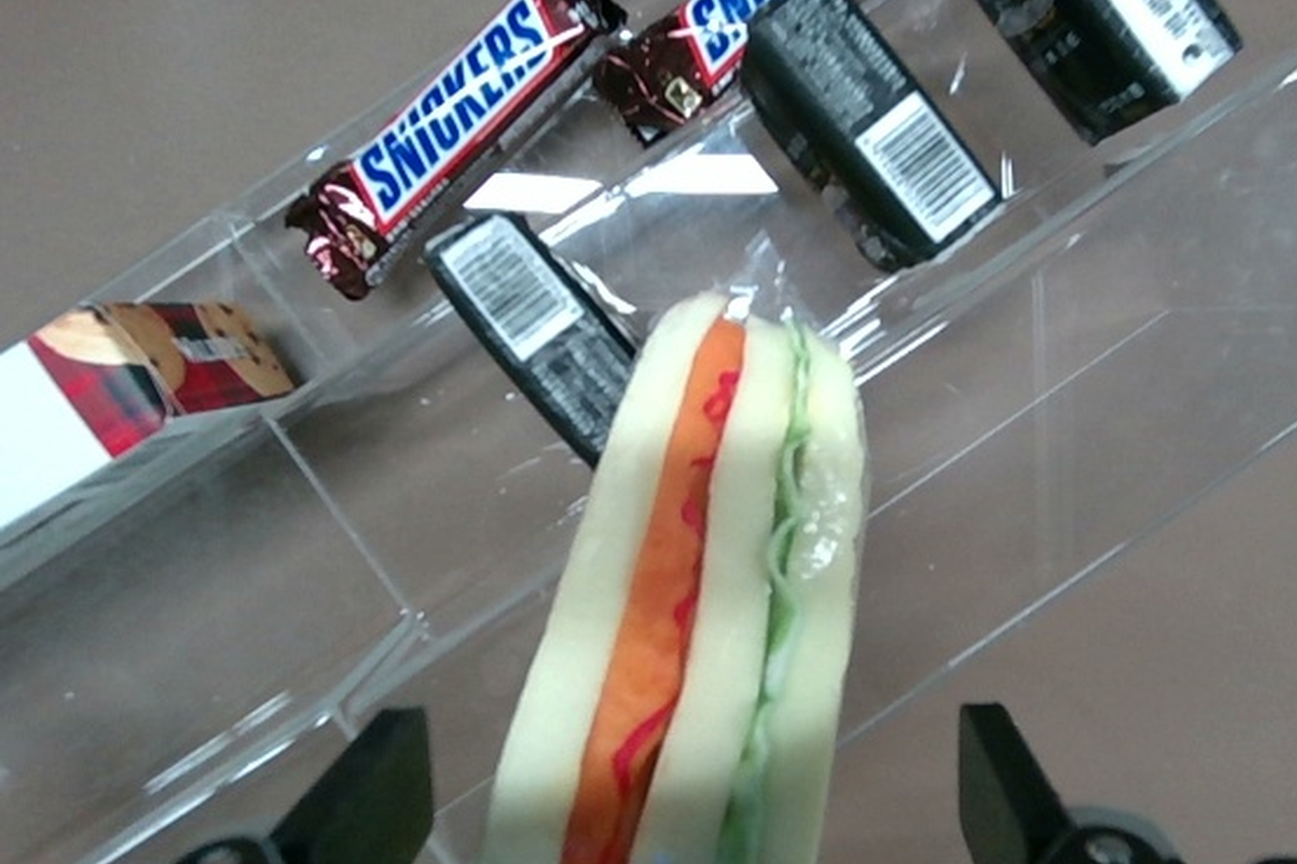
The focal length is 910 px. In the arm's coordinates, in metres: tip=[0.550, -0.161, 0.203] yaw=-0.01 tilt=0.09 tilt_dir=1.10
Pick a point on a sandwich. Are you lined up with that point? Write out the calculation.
Sandwich: at (659, 799)
Where the gripper would land: (702, 713)
Offset right in the picture ~ -0.007 m
Offset up in the picture ~ -0.006 m
Picture right, in the arm's axes = (cos(yaw), sin(yaw)) = (cos(-0.01), sin(-0.01)) = (1.000, -0.010)
Picture up, in the arm's axes = (-sin(yaw), cos(yaw)) = (0.010, 1.000)
Move = offset right * picture right + offset up * picture up = -0.007 * (1.000, -0.010) + (-0.006) * (0.010, 1.000) = (-0.007, -0.006) m
Goal = tip + move = (0.550, -0.161) + (-0.007, -0.006) = (0.543, -0.167) m
Length of the move = sqrt((-0.007)**2 + (-0.006)**2) = 0.009 m
Lined up (within 0.02 m)? 0.009 < 0.02, so yes
